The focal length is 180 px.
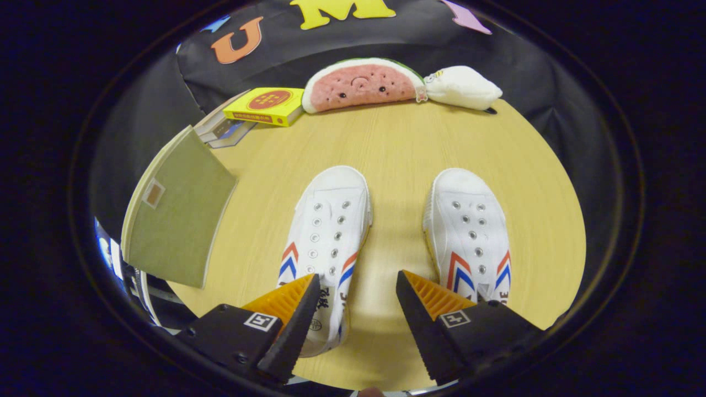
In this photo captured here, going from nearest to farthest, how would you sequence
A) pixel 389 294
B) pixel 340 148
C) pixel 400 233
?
pixel 389 294 < pixel 400 233 < pixel 340 148

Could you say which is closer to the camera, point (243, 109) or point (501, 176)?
point (501, 176)

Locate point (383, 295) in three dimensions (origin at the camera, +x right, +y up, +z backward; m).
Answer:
(0.025, -0.105, -0.151)

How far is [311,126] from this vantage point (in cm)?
36.9

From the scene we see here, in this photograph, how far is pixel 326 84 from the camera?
309 millimetres

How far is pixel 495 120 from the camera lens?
0.30 m

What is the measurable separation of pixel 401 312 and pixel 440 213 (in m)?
0.12

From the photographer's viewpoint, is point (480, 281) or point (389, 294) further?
point (389, 294)

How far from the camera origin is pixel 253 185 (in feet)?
0.95

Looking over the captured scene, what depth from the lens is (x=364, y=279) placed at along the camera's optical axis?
16.6 cm

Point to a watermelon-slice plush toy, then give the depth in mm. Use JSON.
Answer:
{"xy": [361, 84], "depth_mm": 307}

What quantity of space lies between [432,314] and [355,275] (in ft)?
0.35

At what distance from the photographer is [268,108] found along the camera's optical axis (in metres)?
0.37

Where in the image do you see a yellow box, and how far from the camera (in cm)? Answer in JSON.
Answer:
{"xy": [267, 105], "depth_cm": 37.2}

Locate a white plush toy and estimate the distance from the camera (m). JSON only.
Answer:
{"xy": [462, 87], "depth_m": 0.250}

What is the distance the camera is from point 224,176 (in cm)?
28.0

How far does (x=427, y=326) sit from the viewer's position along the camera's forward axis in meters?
0.07

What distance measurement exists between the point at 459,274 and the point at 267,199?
0.28 m

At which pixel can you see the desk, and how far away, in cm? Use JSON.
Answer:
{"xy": [397, 143], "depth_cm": 28.3}

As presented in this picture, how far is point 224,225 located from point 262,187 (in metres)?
0.11

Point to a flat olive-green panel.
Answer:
(176, 226)

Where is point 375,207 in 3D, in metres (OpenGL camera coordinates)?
(0.022, -0.006, -0.216)
